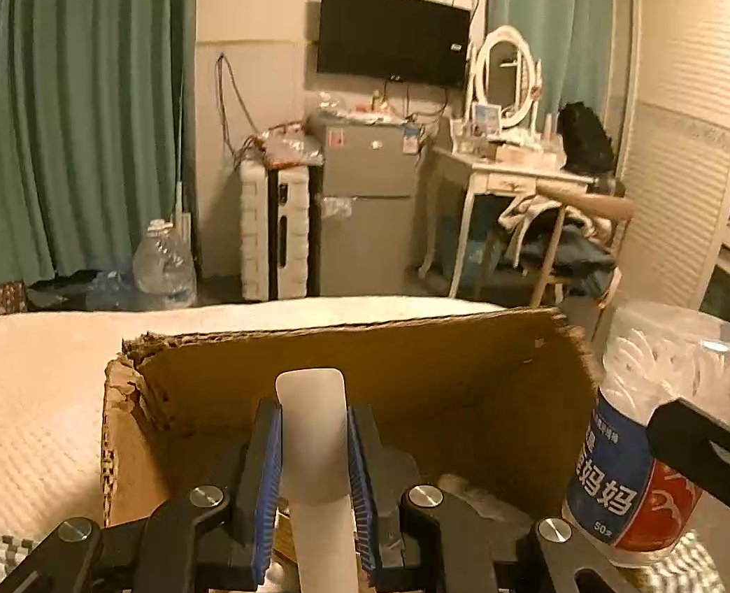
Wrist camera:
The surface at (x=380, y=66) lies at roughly 1741mm from the camera.
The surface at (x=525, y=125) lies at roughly 2005mm from the camera.
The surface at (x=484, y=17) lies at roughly 1774mm from the camera.
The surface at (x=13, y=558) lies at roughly 181mm from the camera.
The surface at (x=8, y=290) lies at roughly 1360mm from the camera.
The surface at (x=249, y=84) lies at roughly 1692mm from the camera.
